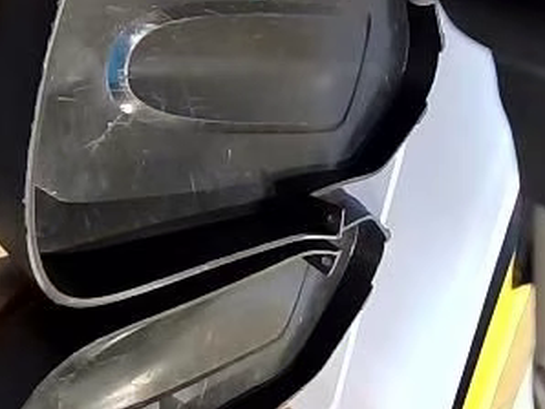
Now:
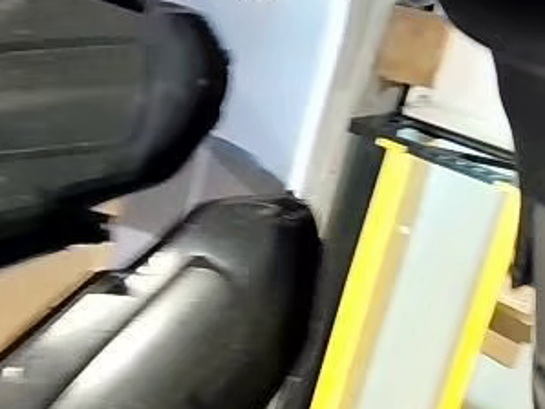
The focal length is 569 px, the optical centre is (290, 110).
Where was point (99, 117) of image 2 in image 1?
[317, 94]
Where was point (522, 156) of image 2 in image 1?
on the gripper
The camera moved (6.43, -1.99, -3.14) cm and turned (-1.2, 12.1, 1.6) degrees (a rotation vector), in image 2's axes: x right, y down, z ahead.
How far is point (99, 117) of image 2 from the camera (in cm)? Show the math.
In image 1: (317, 94)
Lens distortion: small
With the camera's turn undone = (317, 94) rotated by (1.2, -12.1, -1.6) degrees = (195, 83)
Parallax in x = 195 - 99 = 96 px
Pixels from centre = 195 - 290 = -95 px
Depth = (focal length * move right - pixels from centre * move ahead) / parallax = (569 * 6.43 - (-95) * (-3.14)) / 96 = (3658.67 - 298.3) / 96 = 3360.37 / 96 = 35.0 cm
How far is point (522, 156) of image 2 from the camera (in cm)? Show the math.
In image 1: it moves with the camera, so can't triangulate
Estimated depth ~ 6.6 cm
